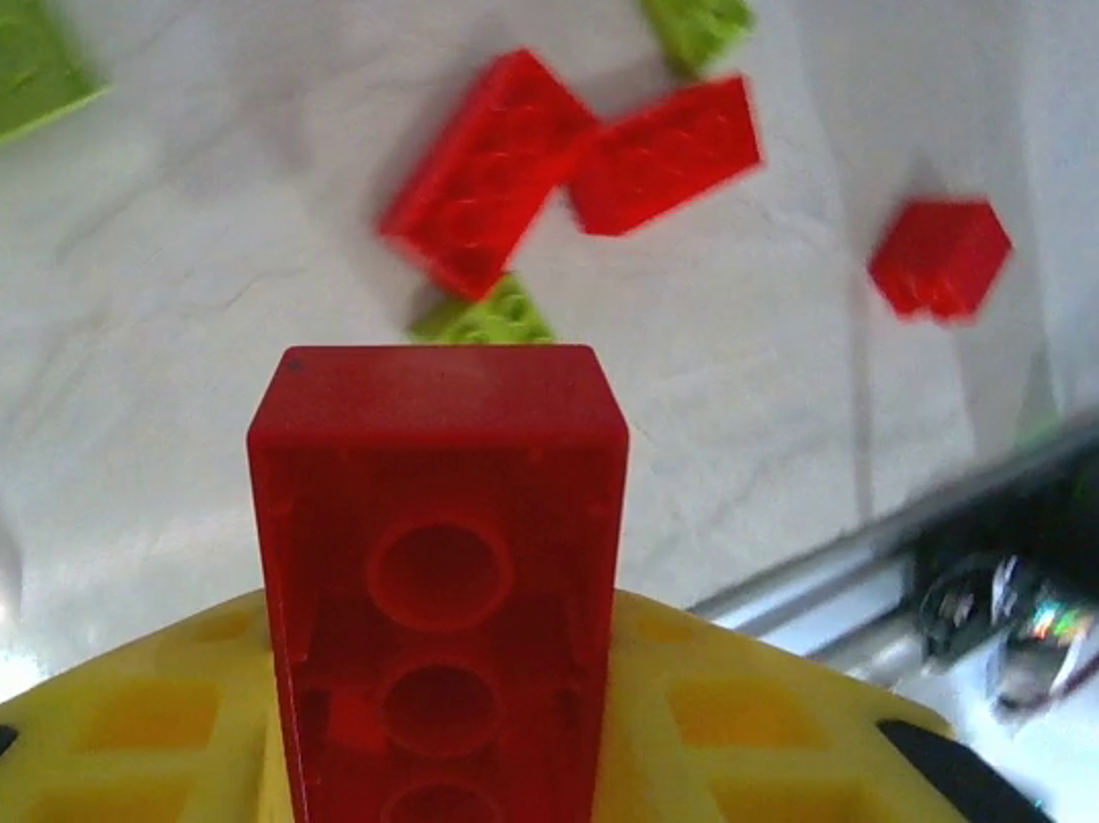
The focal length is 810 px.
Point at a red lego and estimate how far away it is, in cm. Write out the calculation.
Pixel: (438, 486)
Opposite edges: (267, 584), (612, 584)
Span in pixels = 612 − 267 = 345 px
Actual span ≈ 2.9 cm
Distance = focal length × actual span ÷ span in pixels = 810 × 2.9 ÷ 345 = 6.8 cm
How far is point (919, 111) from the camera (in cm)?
33.1
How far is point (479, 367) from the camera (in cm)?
7.5
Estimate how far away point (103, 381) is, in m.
0.200
